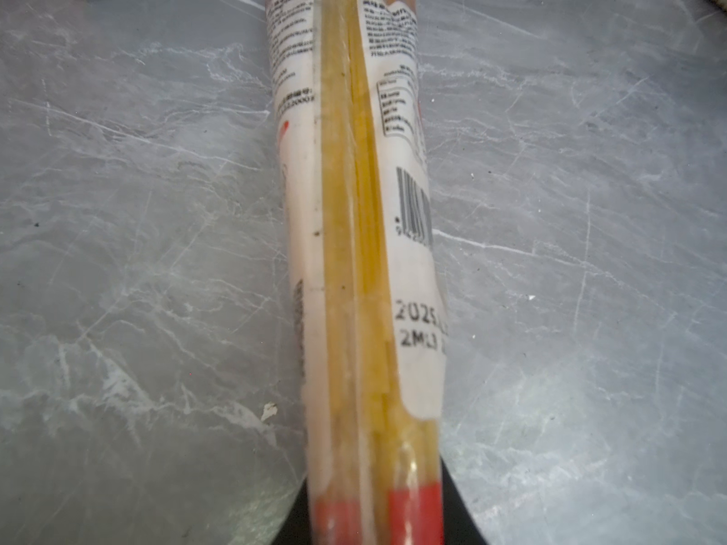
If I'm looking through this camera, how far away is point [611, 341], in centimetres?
14.6 centimetres

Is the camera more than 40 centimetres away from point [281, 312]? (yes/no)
no

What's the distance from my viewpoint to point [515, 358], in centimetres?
14.5 centimetres

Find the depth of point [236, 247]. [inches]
6.3 inches

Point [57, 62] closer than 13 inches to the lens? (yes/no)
yes

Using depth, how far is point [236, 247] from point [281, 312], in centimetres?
4.0 centimetres

